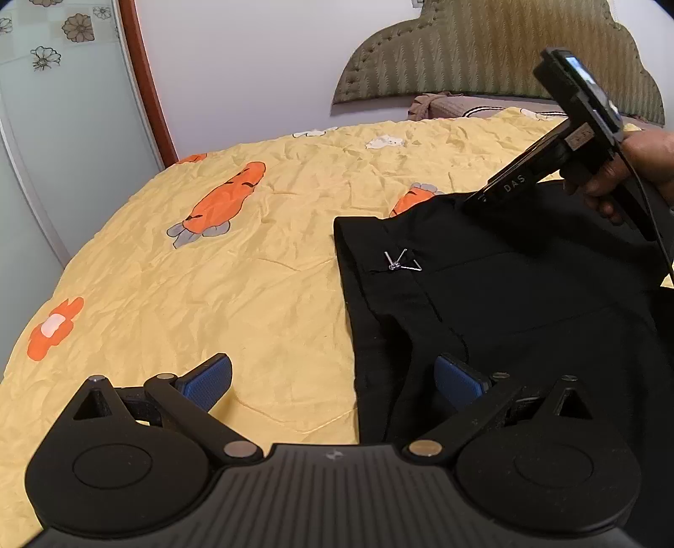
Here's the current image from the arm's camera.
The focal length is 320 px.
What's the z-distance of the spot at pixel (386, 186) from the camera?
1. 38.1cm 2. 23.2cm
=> 1. 38.1cm
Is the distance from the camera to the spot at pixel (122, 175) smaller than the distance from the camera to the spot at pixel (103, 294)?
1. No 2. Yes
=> 1. No
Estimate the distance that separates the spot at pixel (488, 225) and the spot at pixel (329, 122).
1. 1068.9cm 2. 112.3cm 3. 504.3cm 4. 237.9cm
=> 2. 112.3cm
